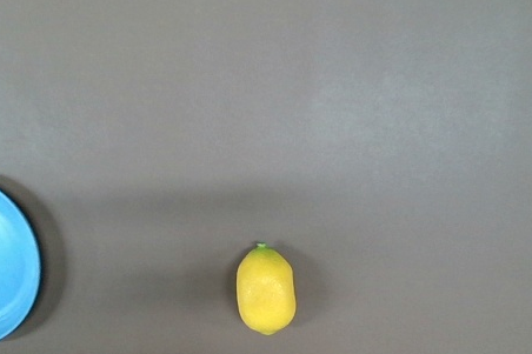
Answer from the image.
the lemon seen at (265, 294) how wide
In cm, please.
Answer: 5.5 centimetres.
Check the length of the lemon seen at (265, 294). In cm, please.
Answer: 9.3 centimetres.
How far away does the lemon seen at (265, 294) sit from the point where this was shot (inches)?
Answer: 17.2 inches.
